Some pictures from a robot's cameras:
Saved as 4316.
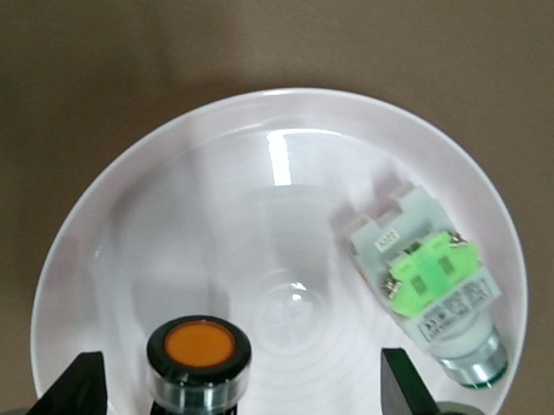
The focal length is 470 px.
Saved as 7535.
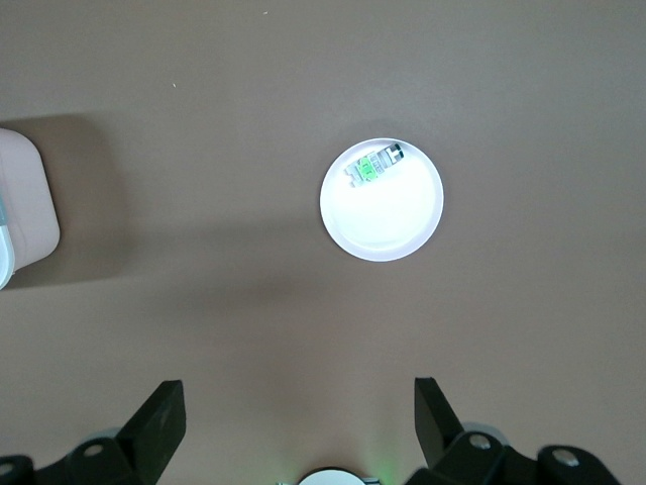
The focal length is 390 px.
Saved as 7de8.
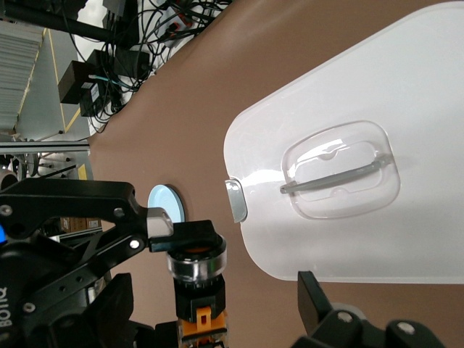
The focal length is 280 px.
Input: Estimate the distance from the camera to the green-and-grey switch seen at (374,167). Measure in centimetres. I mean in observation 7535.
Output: 56.2
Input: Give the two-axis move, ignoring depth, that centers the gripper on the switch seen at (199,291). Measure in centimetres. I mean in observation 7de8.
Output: left by 1.0 / down by 1.2
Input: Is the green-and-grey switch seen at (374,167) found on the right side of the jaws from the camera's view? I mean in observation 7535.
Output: Yes
